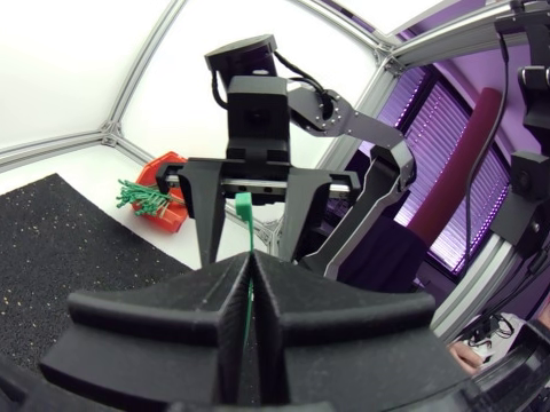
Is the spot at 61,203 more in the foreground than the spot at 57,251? No
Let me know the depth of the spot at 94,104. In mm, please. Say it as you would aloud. Six hundred twenty-three millimetres
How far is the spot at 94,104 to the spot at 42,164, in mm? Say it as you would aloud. Two hundred eighty millimetres
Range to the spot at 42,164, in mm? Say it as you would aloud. Four hundred forty-nine millimetres
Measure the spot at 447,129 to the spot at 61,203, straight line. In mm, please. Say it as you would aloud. Three thousand two hundred ninety-eight millimetres
